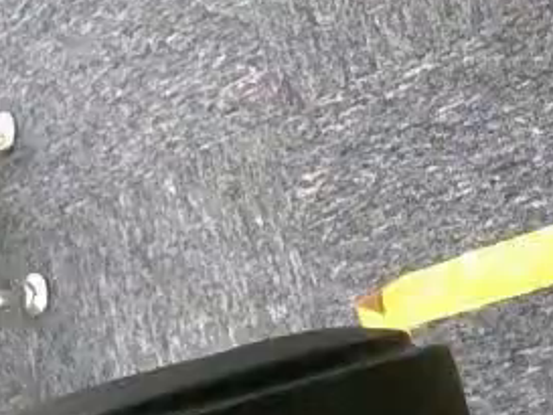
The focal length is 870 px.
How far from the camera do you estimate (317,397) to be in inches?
5.43

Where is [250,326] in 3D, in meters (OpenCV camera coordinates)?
(-0.021, 0.111, 0.856)

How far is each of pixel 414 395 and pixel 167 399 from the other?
4.0cm

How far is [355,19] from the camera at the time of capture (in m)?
0.758

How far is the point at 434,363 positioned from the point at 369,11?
2.065 feet

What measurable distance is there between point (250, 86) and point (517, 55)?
29.2 cm

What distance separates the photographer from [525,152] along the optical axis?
646mm

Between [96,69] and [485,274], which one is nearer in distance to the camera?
[485,274]

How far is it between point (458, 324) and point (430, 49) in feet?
0.740

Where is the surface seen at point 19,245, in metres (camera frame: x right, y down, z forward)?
(-0.297, 0.042, 1.106)

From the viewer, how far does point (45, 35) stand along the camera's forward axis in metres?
1.072

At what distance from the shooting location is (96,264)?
1009 millimetres

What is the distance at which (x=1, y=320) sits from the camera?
1133mm

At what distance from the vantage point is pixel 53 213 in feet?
3.481

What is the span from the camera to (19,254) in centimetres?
110.6

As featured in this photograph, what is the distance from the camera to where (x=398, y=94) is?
72.9cm

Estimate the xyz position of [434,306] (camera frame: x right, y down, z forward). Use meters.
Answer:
(0.129, 0.080, 0.707)

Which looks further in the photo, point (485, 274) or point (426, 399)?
point (485, 274)

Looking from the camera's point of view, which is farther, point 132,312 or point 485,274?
point 132,312

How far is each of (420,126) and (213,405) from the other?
599 millimetres

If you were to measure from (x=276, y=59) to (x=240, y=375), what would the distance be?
0.701m

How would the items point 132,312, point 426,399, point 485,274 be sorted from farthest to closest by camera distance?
point 132,312
point 485,274
point 426,399

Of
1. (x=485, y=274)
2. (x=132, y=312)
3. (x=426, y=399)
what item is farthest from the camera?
(x=132, y=312)
